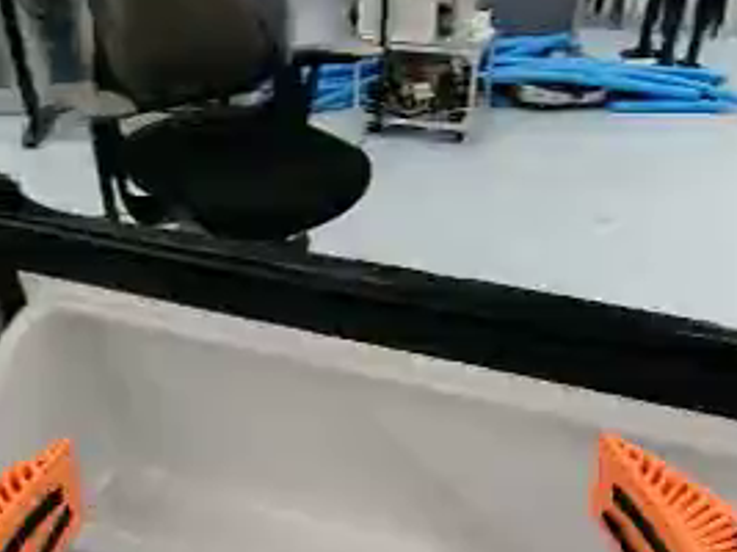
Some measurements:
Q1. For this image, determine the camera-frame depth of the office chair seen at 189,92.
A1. 1.49 m.

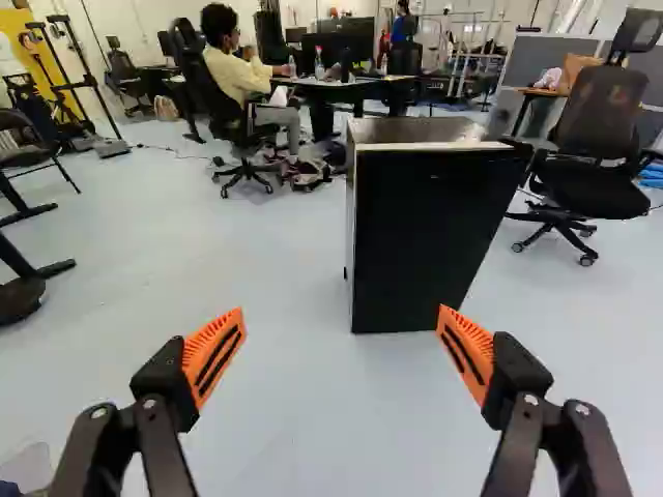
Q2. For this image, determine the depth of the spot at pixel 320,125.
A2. 3.62 m.

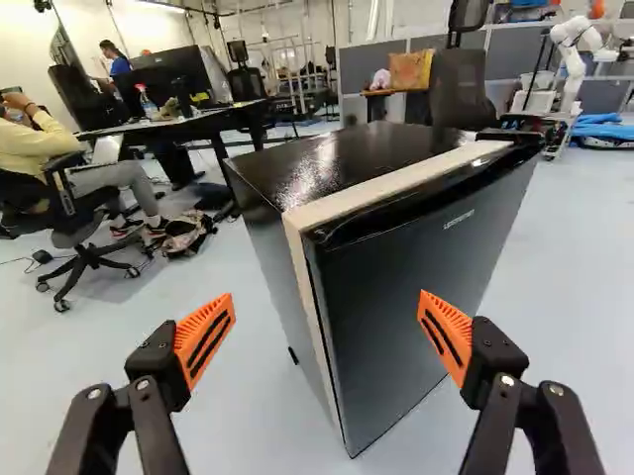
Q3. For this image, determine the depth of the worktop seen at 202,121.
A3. 1.50 m.

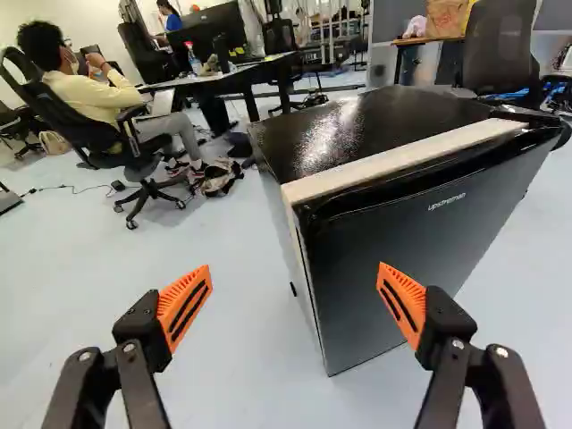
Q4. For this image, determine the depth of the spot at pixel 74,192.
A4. 2.38 m.

